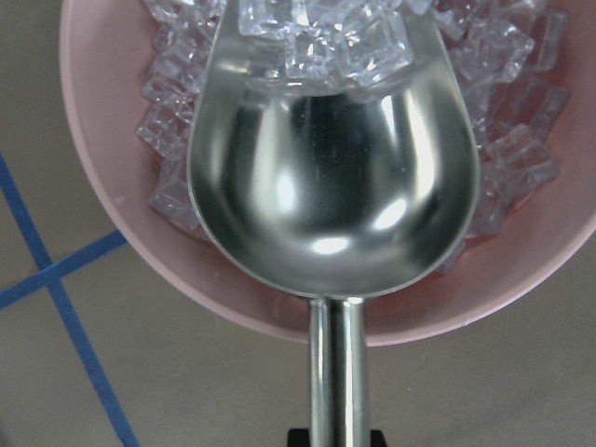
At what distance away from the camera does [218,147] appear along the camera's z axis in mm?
151

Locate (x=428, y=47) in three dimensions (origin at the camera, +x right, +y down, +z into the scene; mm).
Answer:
(48, -65, 161)

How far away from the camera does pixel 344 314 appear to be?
0.418 ft

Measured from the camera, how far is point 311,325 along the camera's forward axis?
132 millimetres

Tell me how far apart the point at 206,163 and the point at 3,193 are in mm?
188

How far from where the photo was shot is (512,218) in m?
0.169

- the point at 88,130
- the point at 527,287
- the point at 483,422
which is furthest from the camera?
the point at 483,422

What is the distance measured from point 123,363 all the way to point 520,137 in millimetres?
241

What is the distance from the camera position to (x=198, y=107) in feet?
0.500

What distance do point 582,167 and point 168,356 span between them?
226 mm

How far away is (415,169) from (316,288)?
0.054 metres

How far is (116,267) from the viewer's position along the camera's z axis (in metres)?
0.255

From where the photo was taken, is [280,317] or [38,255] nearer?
[280,317]

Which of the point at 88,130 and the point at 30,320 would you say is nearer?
the point at 88,130

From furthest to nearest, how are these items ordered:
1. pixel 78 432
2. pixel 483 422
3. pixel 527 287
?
pixel 78 432
pixel 483 422
pixel 527 287

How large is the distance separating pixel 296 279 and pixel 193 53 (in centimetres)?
11.4

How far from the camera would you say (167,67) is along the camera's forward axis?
0.624 ft

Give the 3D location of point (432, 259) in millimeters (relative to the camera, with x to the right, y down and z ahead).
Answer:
(43, 12, 139)

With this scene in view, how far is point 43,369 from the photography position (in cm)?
26.1

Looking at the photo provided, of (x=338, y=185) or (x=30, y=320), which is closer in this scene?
(x=338, y=185)

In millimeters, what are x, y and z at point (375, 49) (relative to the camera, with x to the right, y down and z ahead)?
(28, -62, 156)

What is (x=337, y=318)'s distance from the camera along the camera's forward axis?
12.7cm

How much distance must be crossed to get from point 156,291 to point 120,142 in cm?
10.4
